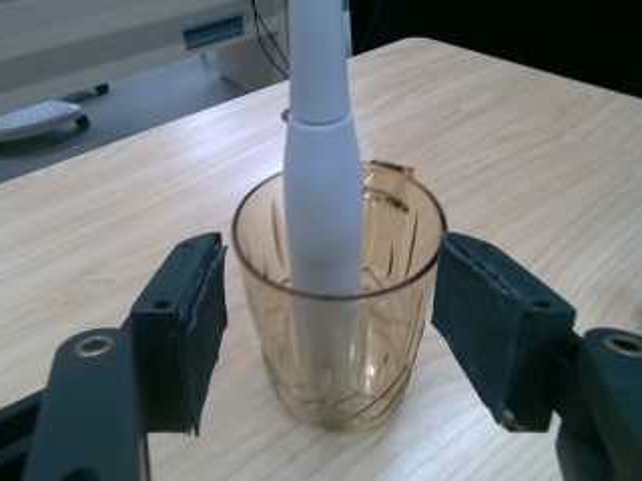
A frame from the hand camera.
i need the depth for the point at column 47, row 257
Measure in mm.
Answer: Roughly 293 mm.
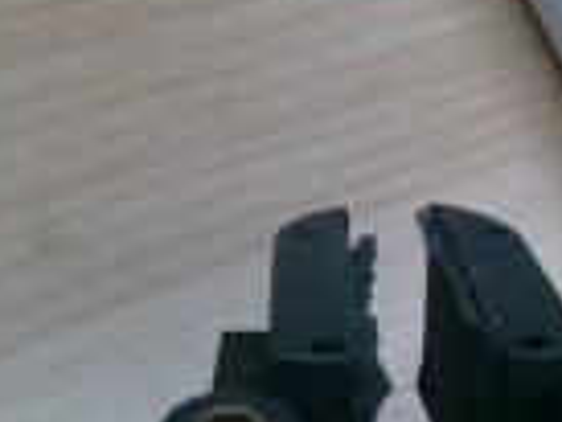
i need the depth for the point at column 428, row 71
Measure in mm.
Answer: Roughly 176 mm.
